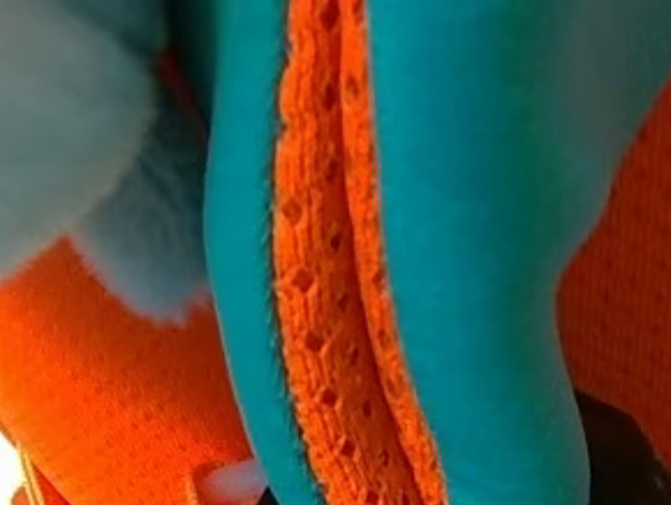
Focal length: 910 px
- What depth does the camera see pixel (327, 394) at?
- 68 mm
- Looking at this photo, what's the depth of pixel (336, 494)?
- 71 mm
- Checking: how far is pixel (403, 96) from my camera right now?
- 56 mm
- Depth reading at pixel (364, 464)?
- 71 mm
- How much is the distance from pixel (403, 96) to pixel (336, 494)?
- 33 mm
- Find the depth of pixel (531, 448).
- 69 mm
- Guess how far pixel (637, 332) is from the lens.
- 113 mm
- dist pixel (637, 332) to pixel (311, 341)?
- 62 mm
